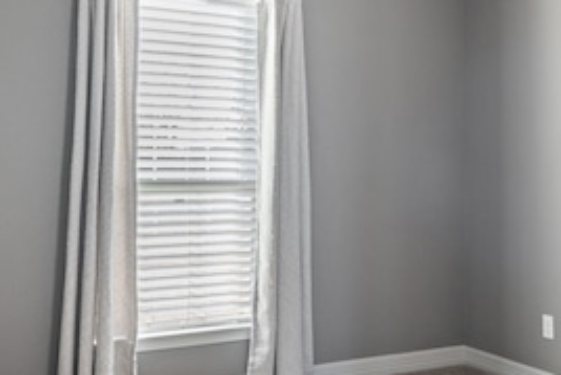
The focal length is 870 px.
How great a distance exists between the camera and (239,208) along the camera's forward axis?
469 cm

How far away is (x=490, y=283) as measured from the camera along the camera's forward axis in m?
5.08

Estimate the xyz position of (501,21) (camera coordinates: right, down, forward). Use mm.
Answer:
(1283, -961, 4937)

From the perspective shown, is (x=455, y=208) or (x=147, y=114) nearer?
(x=147, y=114)

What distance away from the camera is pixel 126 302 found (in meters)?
4.34

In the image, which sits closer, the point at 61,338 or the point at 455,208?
the point at 61,338

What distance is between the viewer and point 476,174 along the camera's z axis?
5.18 meters

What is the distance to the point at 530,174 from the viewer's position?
187 inches

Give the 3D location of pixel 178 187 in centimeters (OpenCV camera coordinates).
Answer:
(-50, 0, 453)

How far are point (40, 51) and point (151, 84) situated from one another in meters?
0.54

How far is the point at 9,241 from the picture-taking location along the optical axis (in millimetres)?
4181

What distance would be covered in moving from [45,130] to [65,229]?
0.47 meters

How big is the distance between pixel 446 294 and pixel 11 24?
285 cm

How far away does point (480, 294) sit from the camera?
17.0ft

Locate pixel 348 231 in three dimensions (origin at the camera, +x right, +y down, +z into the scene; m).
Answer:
(0.39, 0.25, 4.97)

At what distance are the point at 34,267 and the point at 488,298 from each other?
253cm

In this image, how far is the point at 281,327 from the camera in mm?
4639

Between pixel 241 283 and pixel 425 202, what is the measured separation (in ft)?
4.06

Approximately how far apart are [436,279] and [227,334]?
1.34m

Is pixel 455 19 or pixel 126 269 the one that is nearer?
pixel 126 269

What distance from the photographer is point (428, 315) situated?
518cm
